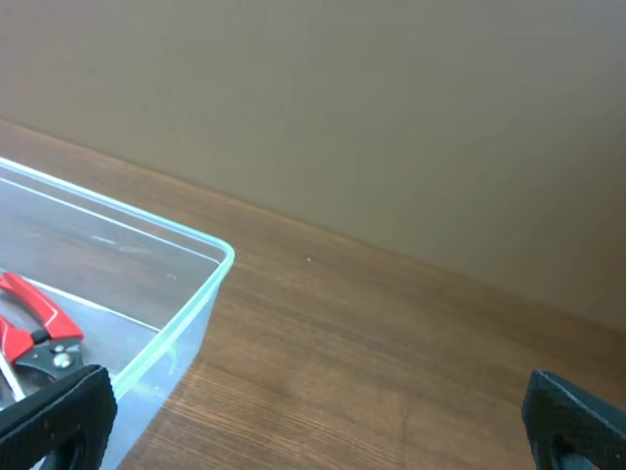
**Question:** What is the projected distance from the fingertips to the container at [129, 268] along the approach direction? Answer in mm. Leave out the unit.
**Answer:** 229

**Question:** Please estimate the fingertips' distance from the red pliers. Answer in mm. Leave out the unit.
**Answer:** 276

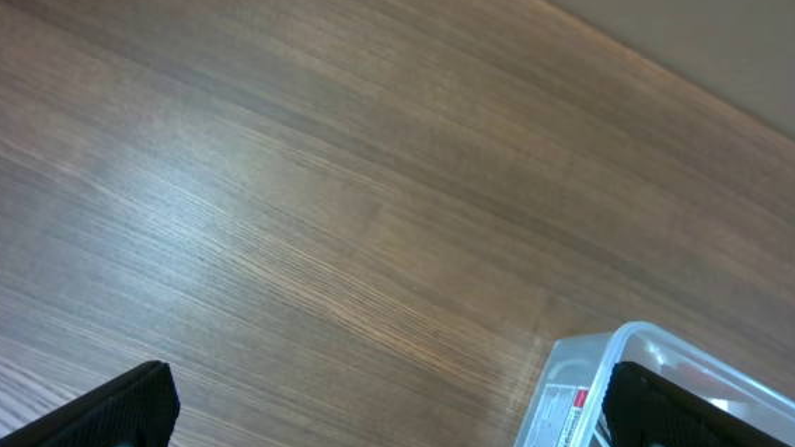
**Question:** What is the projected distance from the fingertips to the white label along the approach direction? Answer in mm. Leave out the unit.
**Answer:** 154

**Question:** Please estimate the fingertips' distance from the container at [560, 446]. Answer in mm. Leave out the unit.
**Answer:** 240

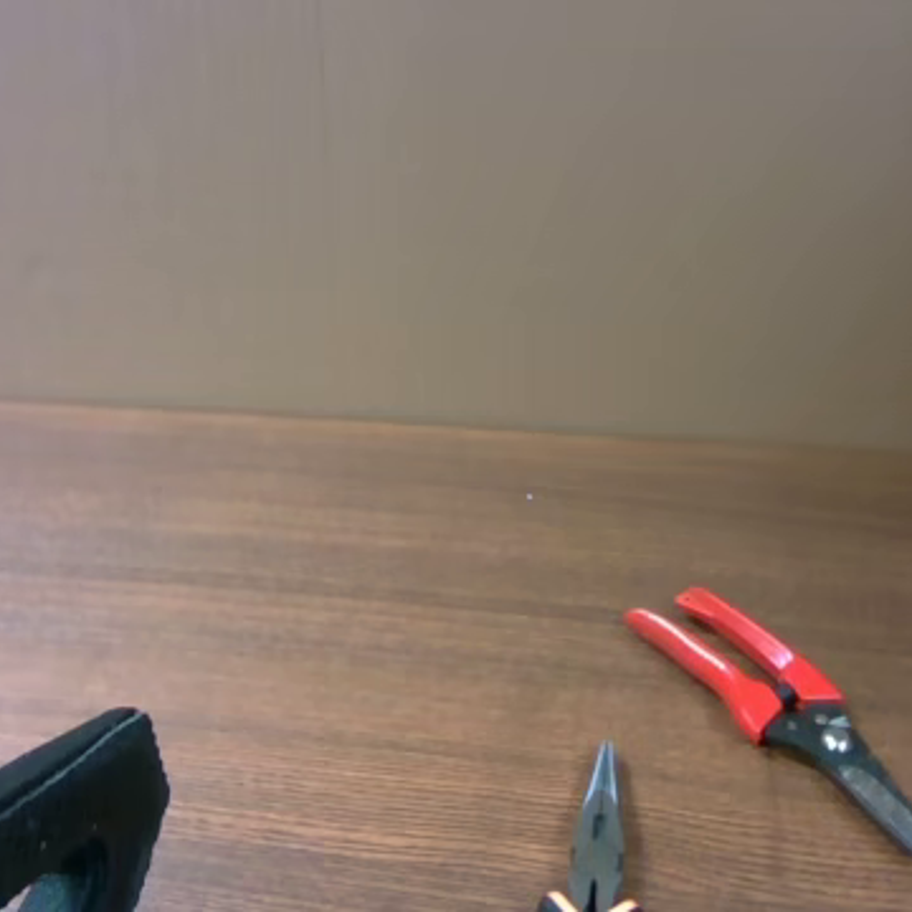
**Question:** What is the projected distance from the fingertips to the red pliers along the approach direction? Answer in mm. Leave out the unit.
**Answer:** 206

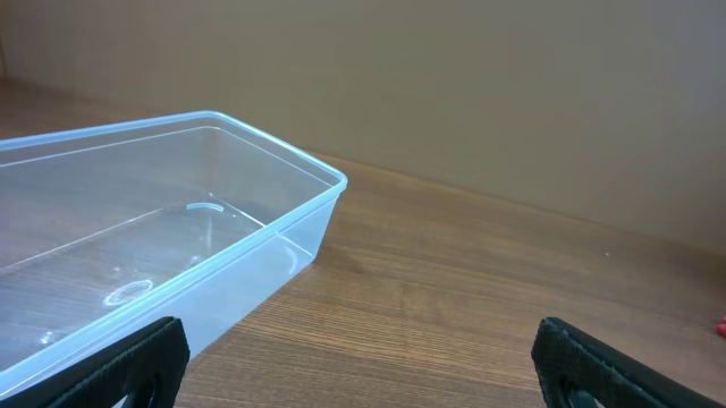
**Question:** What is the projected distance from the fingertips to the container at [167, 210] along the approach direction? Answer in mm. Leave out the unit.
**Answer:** 275

